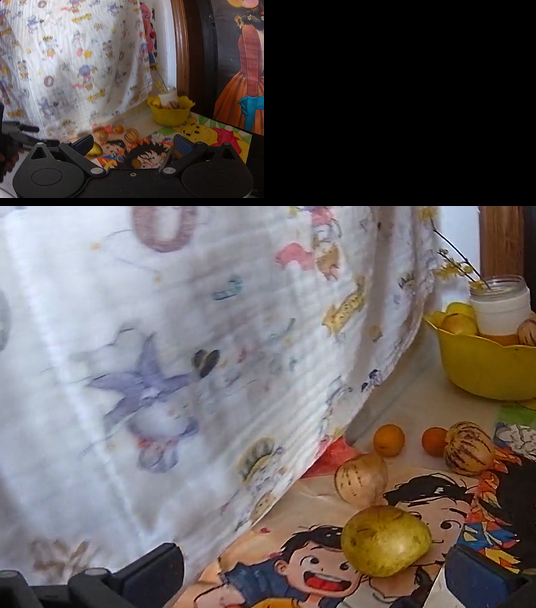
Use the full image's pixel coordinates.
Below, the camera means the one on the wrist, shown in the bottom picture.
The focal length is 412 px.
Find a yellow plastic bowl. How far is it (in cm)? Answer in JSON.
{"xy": [499, 365], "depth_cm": 46.3}
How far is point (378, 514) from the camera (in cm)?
27.9
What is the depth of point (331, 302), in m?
0.283
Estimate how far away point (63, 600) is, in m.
0.083
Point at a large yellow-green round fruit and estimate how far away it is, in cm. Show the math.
Location: (385, 541)
Endpoints: (348, 561), (419, 517)
Span in the image = √((419 − 348)² + (561 − 517)²) = 84 px
Real span ≈ 5.9 cm
Distance = focal length × real span ÷ span in the image = 412 × 5.9 ÷ 84 = 28.9 cm
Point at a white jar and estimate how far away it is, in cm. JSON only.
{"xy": [501, 310], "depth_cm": 45.8}
